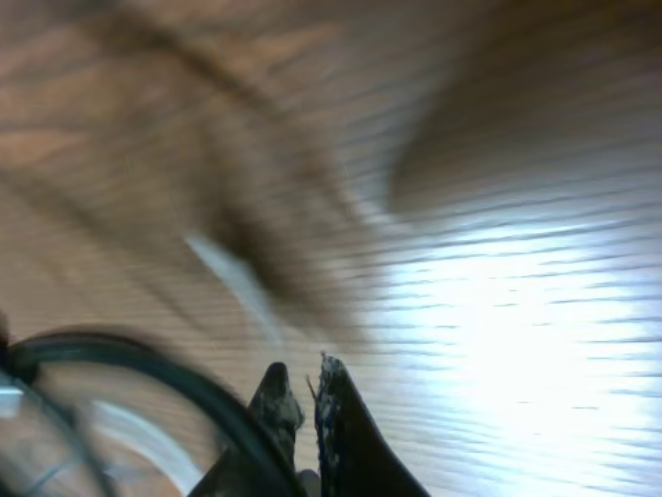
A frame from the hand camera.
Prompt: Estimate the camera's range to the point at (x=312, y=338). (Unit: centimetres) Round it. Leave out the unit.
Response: 15

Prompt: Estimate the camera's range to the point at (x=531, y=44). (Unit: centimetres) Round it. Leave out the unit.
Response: 9

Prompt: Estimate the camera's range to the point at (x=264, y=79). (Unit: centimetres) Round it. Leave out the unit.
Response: 12

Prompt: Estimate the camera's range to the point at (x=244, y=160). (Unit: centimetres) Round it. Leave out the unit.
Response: 13

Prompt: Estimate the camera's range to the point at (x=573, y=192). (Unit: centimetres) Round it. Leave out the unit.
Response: 10

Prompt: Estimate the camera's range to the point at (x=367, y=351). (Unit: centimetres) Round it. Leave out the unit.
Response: 15

